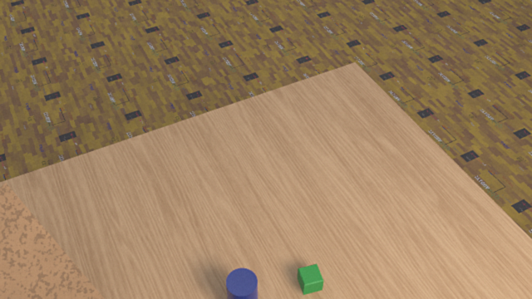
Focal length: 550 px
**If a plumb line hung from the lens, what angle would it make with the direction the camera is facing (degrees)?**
43

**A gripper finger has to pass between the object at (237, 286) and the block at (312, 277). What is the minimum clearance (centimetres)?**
5.0

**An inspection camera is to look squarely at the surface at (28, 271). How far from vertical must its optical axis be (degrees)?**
60

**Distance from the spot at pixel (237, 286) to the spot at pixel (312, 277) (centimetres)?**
8.7

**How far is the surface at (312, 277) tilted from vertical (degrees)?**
89

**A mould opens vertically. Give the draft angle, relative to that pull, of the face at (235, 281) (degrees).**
90

